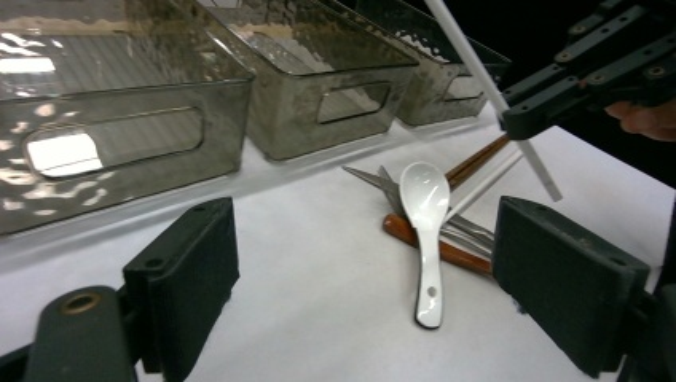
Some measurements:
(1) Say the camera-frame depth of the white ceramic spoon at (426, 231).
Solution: Looks like 24.4 cm.
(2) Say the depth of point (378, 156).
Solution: Looks like 32.7 cm.
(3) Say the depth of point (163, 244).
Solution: Looks like 7.1 cm.
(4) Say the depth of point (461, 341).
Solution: Looks like 20.3 cm.
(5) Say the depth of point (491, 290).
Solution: Looks like 23.9 cm.
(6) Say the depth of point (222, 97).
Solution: Looks like 20.5 cm.
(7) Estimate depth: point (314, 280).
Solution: About 20.8 cm from the camera.
